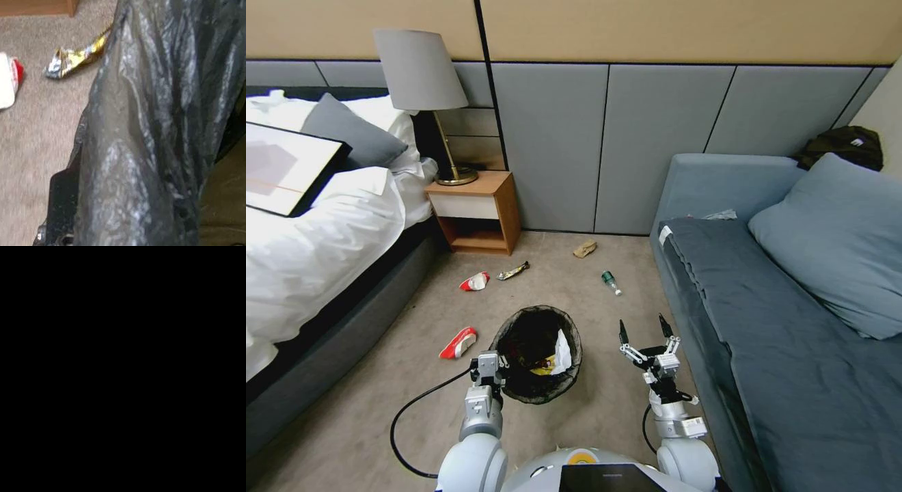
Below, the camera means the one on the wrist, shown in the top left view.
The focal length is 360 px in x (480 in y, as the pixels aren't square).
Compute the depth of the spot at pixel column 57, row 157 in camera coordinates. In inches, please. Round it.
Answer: About 24 inches from the camera.
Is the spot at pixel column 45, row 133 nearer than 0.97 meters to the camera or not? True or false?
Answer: true
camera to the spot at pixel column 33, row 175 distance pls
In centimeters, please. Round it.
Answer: Around 59 centimeters.
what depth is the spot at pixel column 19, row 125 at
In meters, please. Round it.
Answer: Somewhere near 0.66 meters.
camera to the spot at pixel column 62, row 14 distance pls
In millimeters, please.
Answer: Depth: 903 millimeters.
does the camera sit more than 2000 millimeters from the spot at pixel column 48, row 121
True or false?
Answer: false
